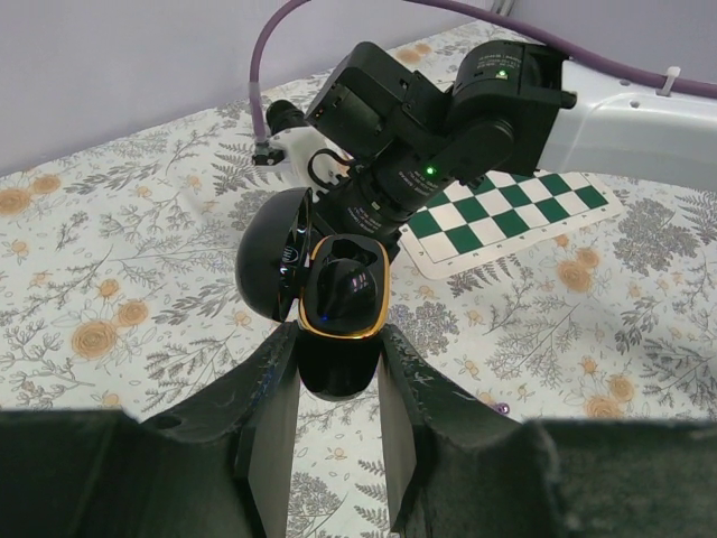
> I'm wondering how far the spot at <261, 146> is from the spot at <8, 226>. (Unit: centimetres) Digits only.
30.7
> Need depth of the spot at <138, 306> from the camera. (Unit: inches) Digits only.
18.5
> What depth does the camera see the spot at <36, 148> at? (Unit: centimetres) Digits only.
53.8
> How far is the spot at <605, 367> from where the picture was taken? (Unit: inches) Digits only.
20.7
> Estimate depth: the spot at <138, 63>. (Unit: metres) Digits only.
0.545
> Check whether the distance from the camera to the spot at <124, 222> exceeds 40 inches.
No.
